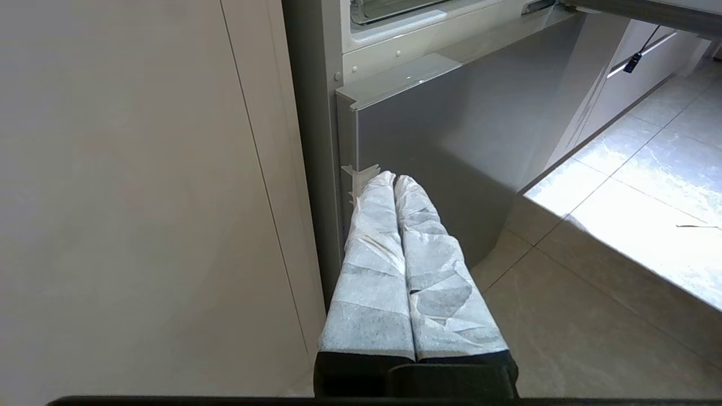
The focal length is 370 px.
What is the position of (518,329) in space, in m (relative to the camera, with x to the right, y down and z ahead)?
(0.457, 0.365, 1.078)

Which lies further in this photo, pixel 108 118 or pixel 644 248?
pixel 644 248

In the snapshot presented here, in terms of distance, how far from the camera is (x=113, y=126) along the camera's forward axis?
0.345m

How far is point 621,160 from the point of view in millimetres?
1688

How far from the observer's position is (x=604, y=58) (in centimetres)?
119.6

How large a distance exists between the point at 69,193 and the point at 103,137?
0.215ft

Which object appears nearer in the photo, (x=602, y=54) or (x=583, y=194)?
(x=602, y=54)

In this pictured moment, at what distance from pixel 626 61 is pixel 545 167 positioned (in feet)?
1.645

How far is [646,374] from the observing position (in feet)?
3.238

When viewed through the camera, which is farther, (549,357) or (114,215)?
(549,357)

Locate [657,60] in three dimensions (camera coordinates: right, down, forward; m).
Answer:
(1.394, -0.679, 1.746)

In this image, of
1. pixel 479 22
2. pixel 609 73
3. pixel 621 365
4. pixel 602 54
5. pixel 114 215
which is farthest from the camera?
pixel 609 73

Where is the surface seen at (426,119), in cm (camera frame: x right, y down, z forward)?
(9.3, -12.4, 53.7)

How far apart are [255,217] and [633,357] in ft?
3.620

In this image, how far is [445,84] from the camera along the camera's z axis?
52.3cm

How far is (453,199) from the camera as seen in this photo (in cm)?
77.0

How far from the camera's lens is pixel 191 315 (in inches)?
21.98

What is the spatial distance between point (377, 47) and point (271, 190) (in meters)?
0.244

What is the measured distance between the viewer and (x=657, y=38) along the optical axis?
153.0cm

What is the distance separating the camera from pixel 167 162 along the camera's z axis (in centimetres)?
40.1

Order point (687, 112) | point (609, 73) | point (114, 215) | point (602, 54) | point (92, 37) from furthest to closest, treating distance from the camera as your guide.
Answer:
point (687, 112) > point (609, 73) > point (602, 54) > point (114, 215) > point (92, 37)

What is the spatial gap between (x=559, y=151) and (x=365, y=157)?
4.102 feet

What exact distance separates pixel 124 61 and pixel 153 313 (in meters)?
0.338
